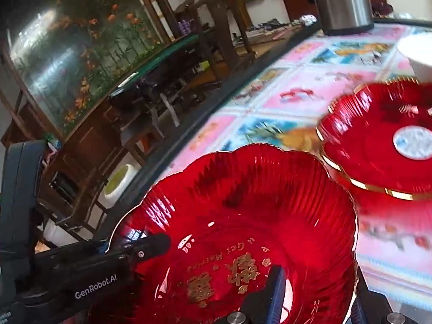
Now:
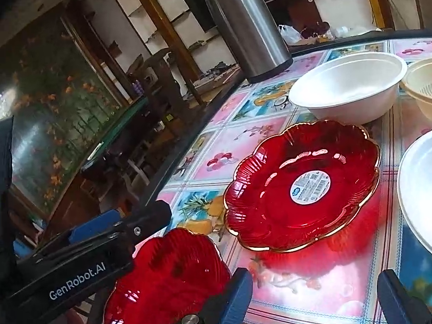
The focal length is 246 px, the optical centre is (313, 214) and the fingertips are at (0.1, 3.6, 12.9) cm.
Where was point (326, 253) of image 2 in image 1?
out of view
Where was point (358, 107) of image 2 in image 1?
out of view
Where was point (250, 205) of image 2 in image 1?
[349, 142]
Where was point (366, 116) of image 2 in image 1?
out of view
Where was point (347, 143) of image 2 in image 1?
out of view
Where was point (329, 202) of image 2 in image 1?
out of view
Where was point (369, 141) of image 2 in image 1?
out of view
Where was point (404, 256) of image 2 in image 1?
out of view
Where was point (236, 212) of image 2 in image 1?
[336, 144]
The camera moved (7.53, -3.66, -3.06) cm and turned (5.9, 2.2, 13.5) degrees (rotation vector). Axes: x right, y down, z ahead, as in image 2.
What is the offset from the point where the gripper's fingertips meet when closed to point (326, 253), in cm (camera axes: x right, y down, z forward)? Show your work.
In image 1: out of view, so can't triangulate
Depth ≈ 20.1 cm
Right of the camera = (x − centre x) × depth / focal length = (326 − 313) × 20.1 / 246 = 1.1 cm
Down from the camera = (y − centre y) × depth / focal length = (253 − 214) × 20.1 / 246 = 3.2 cm
Offset = (right, down, depth) − fingertips = (1.1, 3.2, 20.1) − (0.1, 3.6, 12.9) = (1.0, -0.4, 7.2) cm
Between the fingers? no
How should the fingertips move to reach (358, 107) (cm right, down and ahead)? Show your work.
In image 1: out of view, so can't triangulate
Depth ≈ 23.0 cm
Right of the camera ≈ 4.5 cm
Down from the camera ≈ -11.0 cm
Offset = (right, down, depth) − fingertips = (4.5, -11.0, 23.0) − (0.1, 3.6, 12.9) = (4.4, -14.6, 10.1) cm
Between the fingers? no
